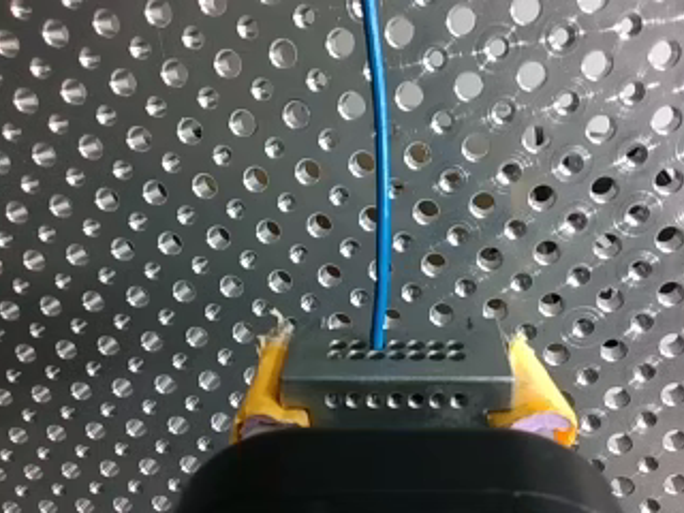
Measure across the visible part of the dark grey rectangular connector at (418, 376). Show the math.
Physical size: about 3.9 cm
Edge pixels: (282, 379), (511, 374)
Size in the image = sqrt((511 - 282)^2 + (379 - 374)^2) = 229 px
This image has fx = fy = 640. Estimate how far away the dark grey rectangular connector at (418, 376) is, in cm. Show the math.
Depth = focal length * physical size / size in the image = 640 * 3.9 / 229 = 10.9 cm
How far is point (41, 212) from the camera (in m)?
0.252
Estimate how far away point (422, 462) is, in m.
0.079
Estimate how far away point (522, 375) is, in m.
0.118
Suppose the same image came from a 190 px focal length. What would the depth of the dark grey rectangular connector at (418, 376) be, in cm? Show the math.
Depth = focal length * physical size / size in the image = 190 * 3.9 / 229 = 3.2 cm
